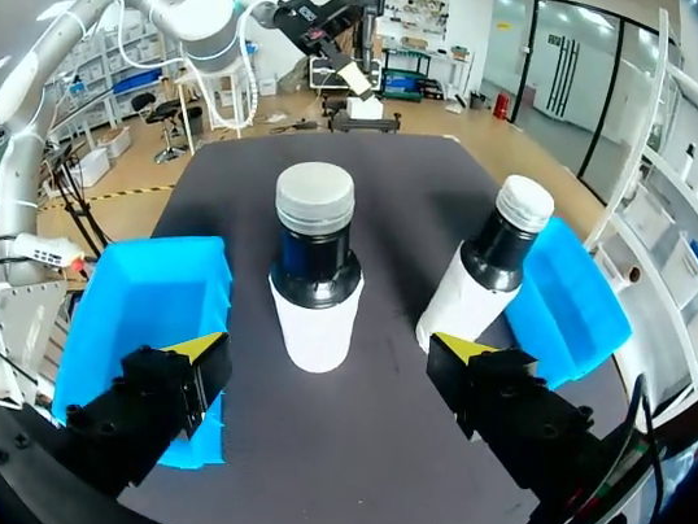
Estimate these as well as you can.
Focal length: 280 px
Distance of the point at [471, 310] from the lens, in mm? Its depth is about 207 millimeters.
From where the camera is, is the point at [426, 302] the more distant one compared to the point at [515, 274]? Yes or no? Yes
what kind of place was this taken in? a robotics lab or workshop
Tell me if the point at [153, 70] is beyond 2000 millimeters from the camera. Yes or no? Yes
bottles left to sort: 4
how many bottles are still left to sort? There are 4 bottles left to sort.
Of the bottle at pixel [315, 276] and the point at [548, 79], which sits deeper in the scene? the point at [548, 79]
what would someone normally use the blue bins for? They're normally used for holding or sorting items.
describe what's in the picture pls Two dark bottles with grey-white caps and white wraps are on a dark table with blue bins on either side, with gripper jaws in the foreground and a robot arm and shelves behind.
